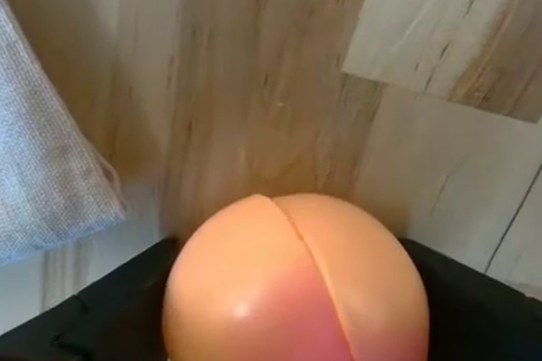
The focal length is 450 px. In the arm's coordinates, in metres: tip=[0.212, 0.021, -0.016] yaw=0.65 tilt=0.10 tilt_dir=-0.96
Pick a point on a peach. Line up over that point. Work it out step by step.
Peach: pixel (293, 312)
Going straight down, the gripper lands at: (296, 264)
Error right in the image ≈ -0.003 m
Error up in the image ≈ 0.015 m, after correcting for the viewing angle (in raw pixels, the point is below the landing spot)
Image right, in the arm's axes = (cos(yaw), sin(yaw)) = (cos(0.65), sin(0.65)) = (0.796, 0.605)
Image up, in the arm's axes = (-sin(yaw), cos(yaw)) = (-0.605, 0.796)
Move = error right × image right + error up × image up = -0.003 × (0.796, 0.605) + 0.015 × (-0.605, 0.796) = (-0.011, 0.010) m
Goal = tip + move = (0.212, 0.021) + (-0.011, 0.010) = (0.201, 0.031) m
Distance to move = √((-0.011)² + 0.010²) = 0.015 m
Lined up already (within 0.02 m)? 0.015 < 0.02, so yes
